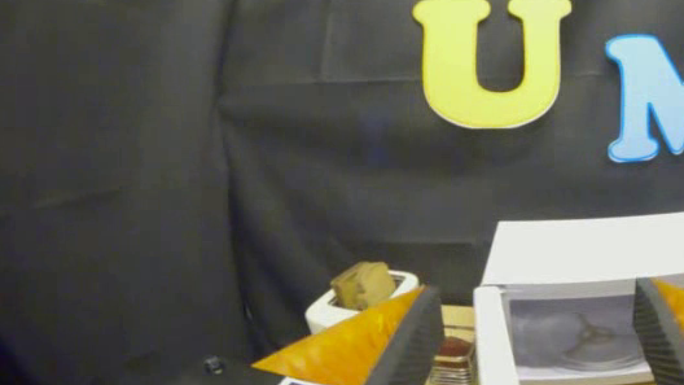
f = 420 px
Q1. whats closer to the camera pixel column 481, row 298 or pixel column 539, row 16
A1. pixel column 481, row 298

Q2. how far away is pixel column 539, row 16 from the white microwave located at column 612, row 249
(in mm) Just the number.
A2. 566

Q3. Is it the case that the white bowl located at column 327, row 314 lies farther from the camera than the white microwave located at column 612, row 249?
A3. Yes.

